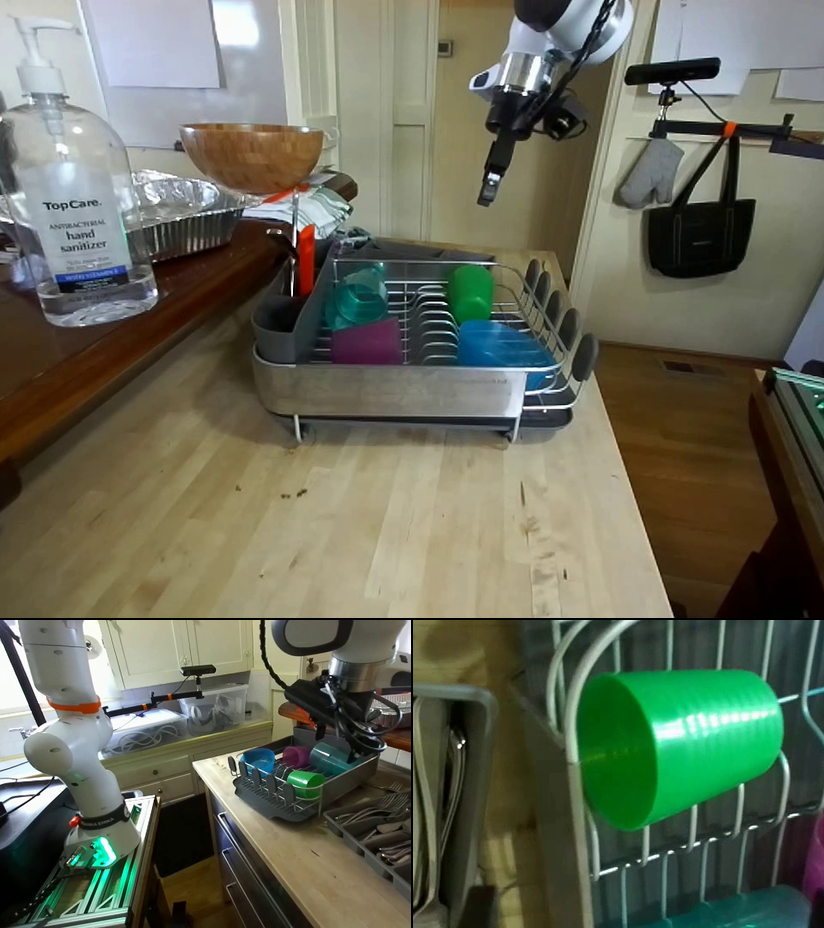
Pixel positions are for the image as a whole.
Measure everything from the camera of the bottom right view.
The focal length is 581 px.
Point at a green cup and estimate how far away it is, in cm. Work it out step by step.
Position in the image: (682, 743)
Edge pixels: (674, 671), (686, 810)
Size in the image = √((686 - 674)² + (810 - 671)²) = 140 px
True size ≈ 6.5 cm
Distance from the camera = focal length × true size / size in the image = 581 × 6.5 / 140 = 27.0 cm
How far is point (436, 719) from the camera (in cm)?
31.3
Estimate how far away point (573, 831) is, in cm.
25.7
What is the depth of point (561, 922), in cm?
33.9
